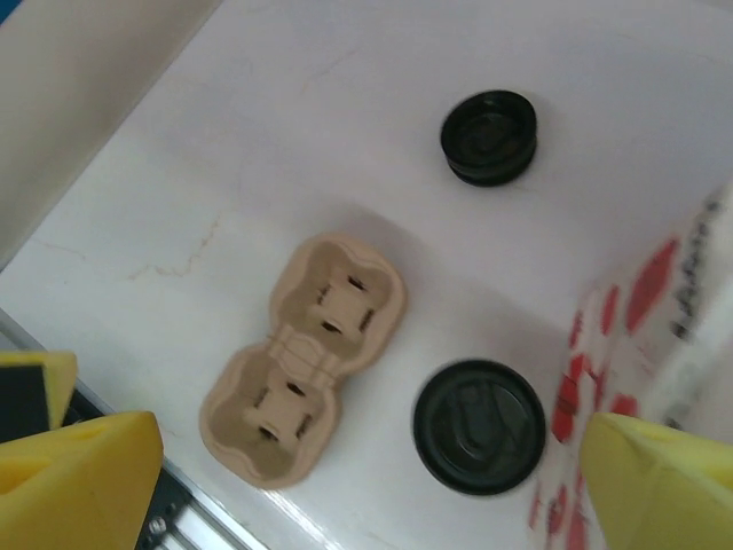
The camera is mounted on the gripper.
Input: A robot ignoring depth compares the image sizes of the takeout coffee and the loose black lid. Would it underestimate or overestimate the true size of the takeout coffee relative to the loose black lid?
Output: Overestimate.
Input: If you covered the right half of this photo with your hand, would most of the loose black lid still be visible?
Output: No.
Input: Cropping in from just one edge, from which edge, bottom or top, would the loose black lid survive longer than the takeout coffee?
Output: Bottom.
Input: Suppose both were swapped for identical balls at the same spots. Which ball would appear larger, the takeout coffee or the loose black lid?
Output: The takeout coffee.
